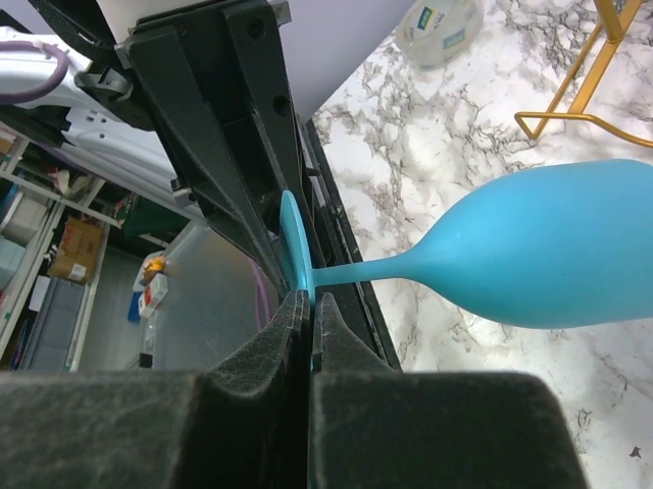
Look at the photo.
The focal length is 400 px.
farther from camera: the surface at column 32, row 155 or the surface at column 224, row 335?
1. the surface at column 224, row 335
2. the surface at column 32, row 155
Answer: 2
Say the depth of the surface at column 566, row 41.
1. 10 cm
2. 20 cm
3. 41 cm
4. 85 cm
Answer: 3
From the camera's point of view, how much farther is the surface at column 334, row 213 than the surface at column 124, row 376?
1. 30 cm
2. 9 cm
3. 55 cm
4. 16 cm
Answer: 3
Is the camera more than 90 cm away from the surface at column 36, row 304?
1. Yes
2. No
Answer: 1
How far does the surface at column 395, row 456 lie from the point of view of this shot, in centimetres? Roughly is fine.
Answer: 3 cm
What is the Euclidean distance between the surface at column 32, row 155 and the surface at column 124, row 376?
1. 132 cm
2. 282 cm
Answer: 2
